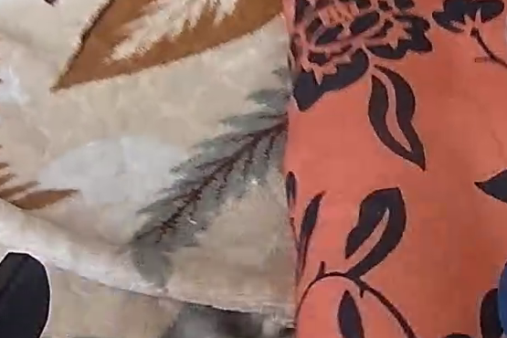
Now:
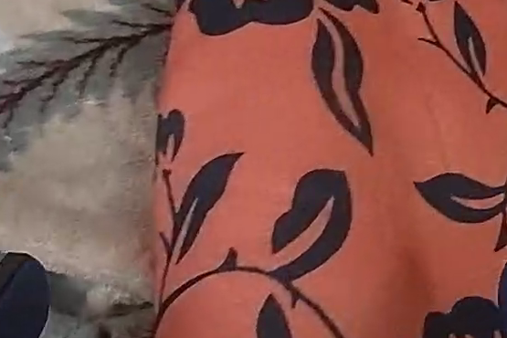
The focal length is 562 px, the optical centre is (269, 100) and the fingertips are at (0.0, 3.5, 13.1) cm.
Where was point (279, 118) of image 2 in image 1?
[347, 159]
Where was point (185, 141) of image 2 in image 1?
[297, 193]
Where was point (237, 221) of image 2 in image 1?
[324, 242]
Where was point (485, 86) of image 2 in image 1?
out of view
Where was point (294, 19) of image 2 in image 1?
[354, 81]
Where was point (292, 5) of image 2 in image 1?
[354, 69]
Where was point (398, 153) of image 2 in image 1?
[457, 162]
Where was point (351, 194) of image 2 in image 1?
[405, 204]
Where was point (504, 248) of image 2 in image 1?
out of view
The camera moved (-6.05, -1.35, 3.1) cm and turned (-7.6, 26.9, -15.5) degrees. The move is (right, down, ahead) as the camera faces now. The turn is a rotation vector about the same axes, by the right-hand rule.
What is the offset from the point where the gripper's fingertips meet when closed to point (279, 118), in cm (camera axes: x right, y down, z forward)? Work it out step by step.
In image 1: (347, 159)
Lens distortion: small
Without the rotation = (347, 159) rotated by (7.6, -26.9, 15.5) degrees = (69, 67)
Parallax in x = 69 − 279 = -210 px
Pixels from centre = 69 − 269 = -200 px
Depth = (focal length × move right − pixels from centre × move ahead) / parallax = (562 × (-6.05) − (-200) × 3.1) / (-210) = (-3400.1 − (-620)) / (-210) = -2780.1 / (-210) = 13.2 cm
Right of the camera = (x − centre x) × depth / focal length = (279 − 269) × 13.2 / 562 = 0.2 cm
Down from the camera = (y − centre y) × depth / focal length = (118 − 100) × 13.2 / 562 = 0.4 cm
Offset = (right, down, depth) − fingertips = (0.2, 0.4, 13.2) − (0.0, 3.5, 13.1) = (0.2, -3.1, 0.1) cm
Would closing now pinch that exact spot? no
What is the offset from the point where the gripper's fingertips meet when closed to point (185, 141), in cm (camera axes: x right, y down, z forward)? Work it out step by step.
In image 1: (297, 193)
Lens distortion: small
Without the rotation = (297, 193) rotated by (7.6, -26.9, 15.5) degrees = (4, 89)
Parallax in x = 4 − 185 = -181 px
Pixels from centre = 4 − 269 = -265 px
Depth = (focal length × move right − pixels from centre × move ahead) / parallax = (562 × (-6.05) − (-265) × 3.1) / (-181) = (-3400.1 − (-821.5)) / (-181) = -2578.6 / (-181) = 14.2 cm
Right of the camera = (x − centre x) × depth / focal length = (185 − 269) × 14.2 / 562 = -2.1 cm
Down from the camera = (y − centre y) × depth / focal length = (141 − 100) × 14.2 / 562 = 1.0 cm
Offset = (right, down, depth) − fingertips = (-2.1, 1.0, 14.2) − (0.0, 3.5, 13.1) = (-2.1, -2.5, 1.1) cm
Would closing now pinch that exact spot? no
